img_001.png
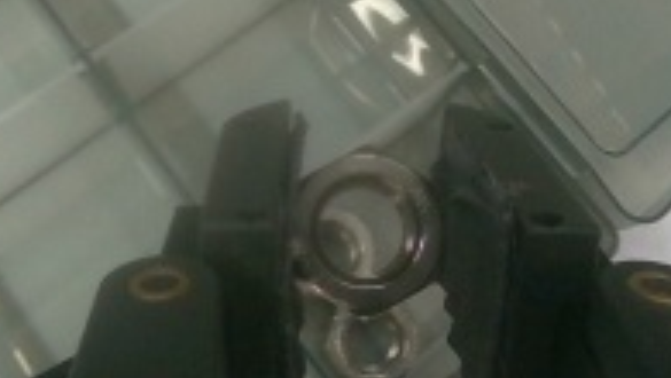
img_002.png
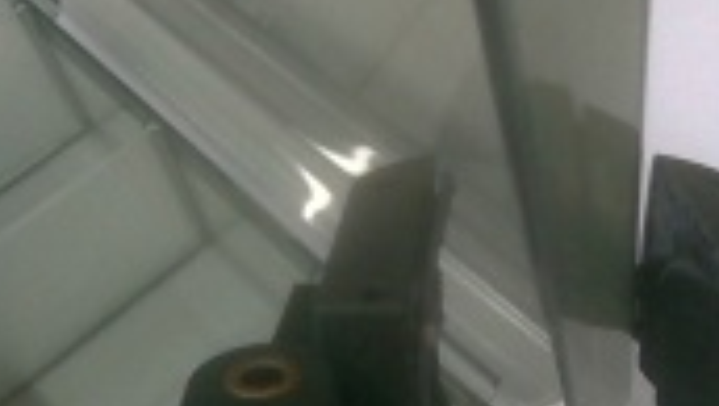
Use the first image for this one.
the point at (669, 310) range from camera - 70 millimeters
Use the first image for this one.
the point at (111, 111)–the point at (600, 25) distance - 133 millimeters
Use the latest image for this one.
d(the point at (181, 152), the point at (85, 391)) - 54 millimeters
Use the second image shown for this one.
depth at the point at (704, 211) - 89 millimeters
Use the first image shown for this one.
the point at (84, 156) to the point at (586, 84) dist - 134 millimeters
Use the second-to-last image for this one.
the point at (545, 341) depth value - 79 millimeters
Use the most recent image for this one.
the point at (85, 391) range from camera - 191 millimeters
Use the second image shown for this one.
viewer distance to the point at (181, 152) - 180 millimeters
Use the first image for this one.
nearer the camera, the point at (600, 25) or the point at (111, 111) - the point at (111, 111)
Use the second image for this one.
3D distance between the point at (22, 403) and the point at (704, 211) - 150 millimeters
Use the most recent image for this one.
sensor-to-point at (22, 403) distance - 191 millimeters
